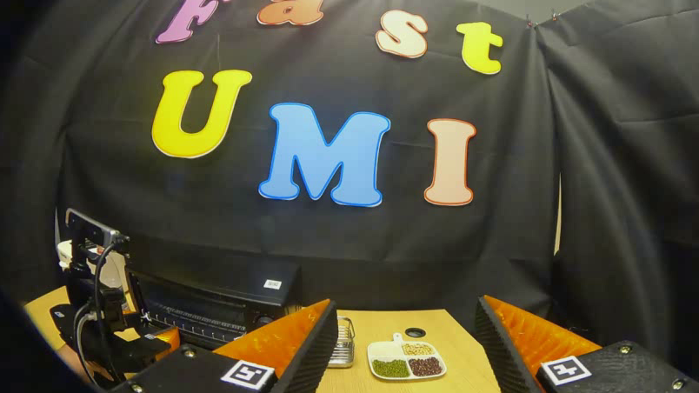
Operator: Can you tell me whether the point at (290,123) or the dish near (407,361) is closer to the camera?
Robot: the dish near (407,361)
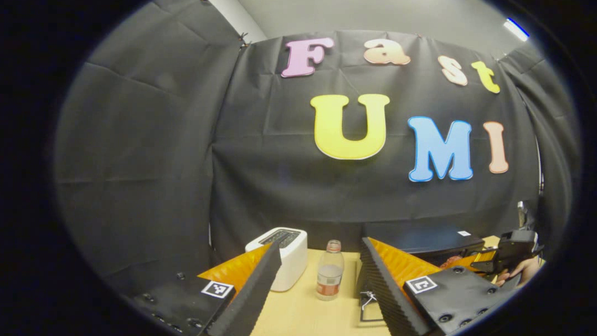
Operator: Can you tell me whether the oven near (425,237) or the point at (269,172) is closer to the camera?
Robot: the oven near (425,237)
